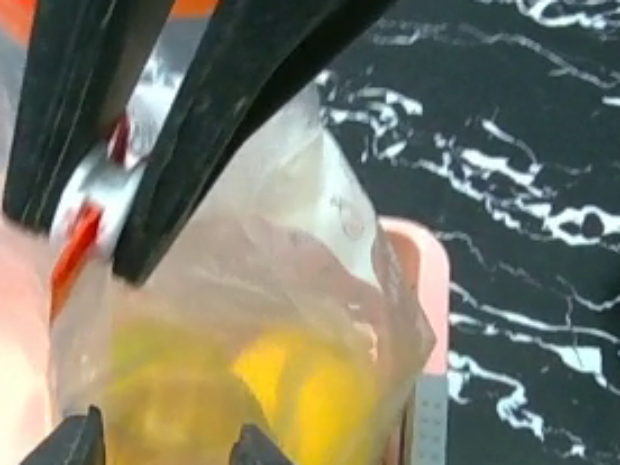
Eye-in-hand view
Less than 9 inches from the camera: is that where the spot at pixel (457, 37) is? No.
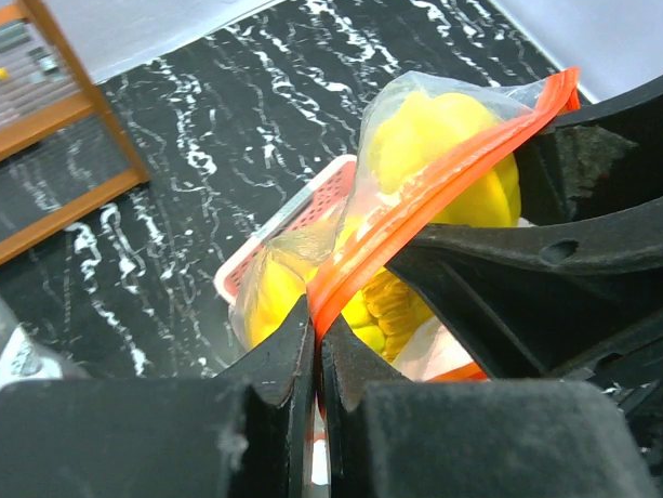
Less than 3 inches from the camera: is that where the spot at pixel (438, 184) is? No.
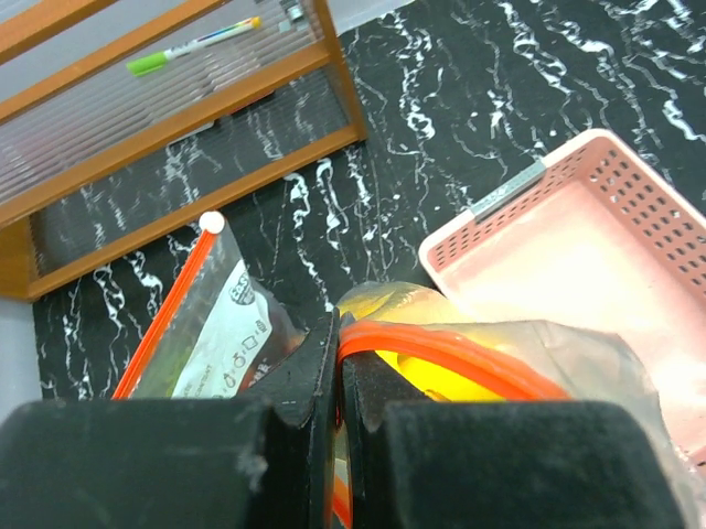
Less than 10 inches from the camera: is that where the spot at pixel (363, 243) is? No.
